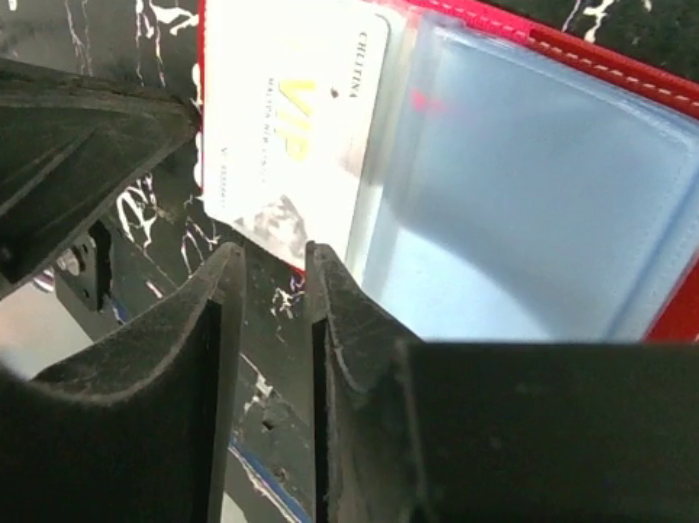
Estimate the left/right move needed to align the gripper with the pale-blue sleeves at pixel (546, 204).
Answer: For the pale-blue sleeves at pixel (546, 204): 5.8 cm right.
